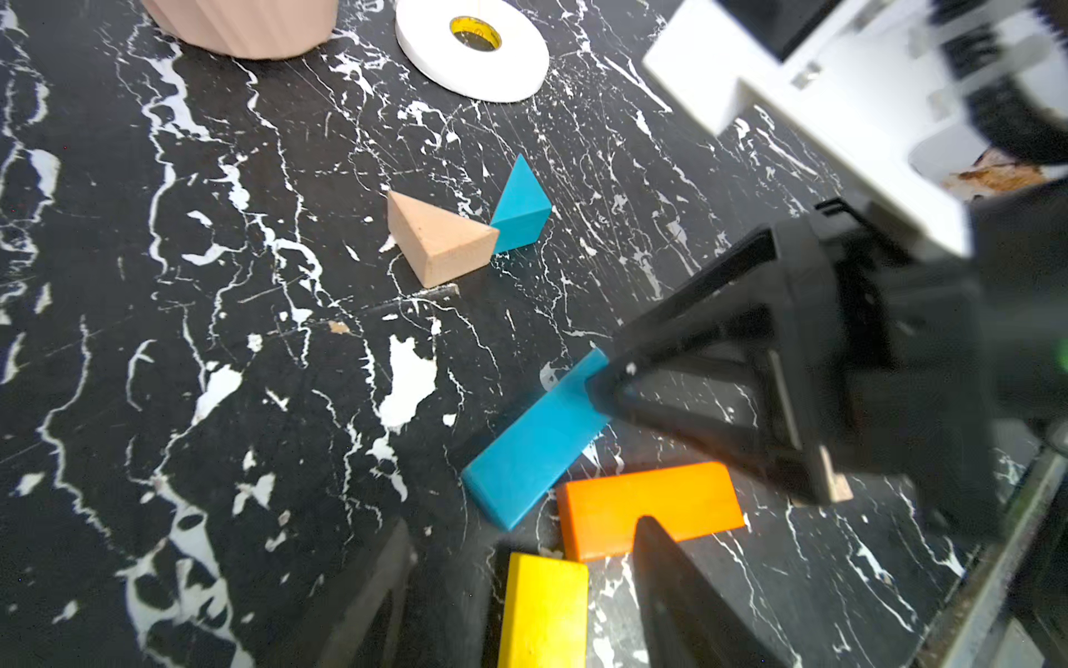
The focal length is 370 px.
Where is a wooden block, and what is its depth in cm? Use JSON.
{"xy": [446, 244], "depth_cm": 17.8}
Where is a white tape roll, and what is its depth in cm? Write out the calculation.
Pixel: (502, 75)
Endpoints: (404, 51), (547, 51)
Apparent size = 547 - 404 = 143 px
Physical size ~ 11.4 cm
Depth = focal length * physical size / apparent size = 370 * 11.4 / 143 = 29.5 cm
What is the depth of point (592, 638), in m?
0.15
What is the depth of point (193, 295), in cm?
16.3
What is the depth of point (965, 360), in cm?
6.7
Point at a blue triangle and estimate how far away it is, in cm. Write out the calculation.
Pixel: (524, 207)
Endpoints: (499, 200), (546, 220)
Apparent size = sqrt((546 - 499)**2 + (220 - 200)**2) = 51 px
Physical size ~ 2.8 cm
Depth = focal length * physical size / apparent size = 370 * 2.8 / 51 = 20.3 cm
